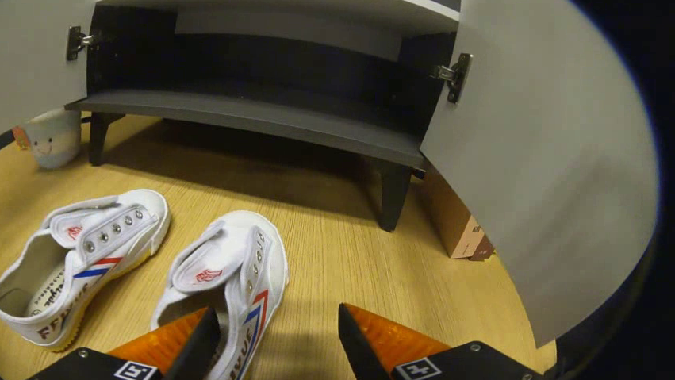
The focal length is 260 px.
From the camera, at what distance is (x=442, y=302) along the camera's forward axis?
0.264 metres

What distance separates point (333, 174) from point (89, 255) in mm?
384

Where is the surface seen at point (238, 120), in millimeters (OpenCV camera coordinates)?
(-107, -90, 257)

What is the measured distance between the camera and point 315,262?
0.267 metres

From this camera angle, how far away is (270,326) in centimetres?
18.6

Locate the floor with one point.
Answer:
(339, 251)

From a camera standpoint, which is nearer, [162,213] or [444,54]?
[162,213]

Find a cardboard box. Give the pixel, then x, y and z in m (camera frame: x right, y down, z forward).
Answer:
(456,223), at (0.173, 0.051, 0.333)

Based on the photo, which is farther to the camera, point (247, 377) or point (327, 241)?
point (327, 241)

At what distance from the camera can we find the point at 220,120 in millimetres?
253

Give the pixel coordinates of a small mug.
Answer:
[49,137]

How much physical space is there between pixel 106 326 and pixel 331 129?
0.328m

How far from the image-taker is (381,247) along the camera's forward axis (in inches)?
12.66

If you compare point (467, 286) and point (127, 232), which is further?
point (467, 286)

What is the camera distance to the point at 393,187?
33.9 cm

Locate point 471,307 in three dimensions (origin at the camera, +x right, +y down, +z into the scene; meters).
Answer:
(0.188, 0.167, 0.267)

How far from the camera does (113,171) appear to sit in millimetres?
267

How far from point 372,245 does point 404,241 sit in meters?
0.056

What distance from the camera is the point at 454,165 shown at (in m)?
0.221

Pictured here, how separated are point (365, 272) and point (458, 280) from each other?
0.146 meters
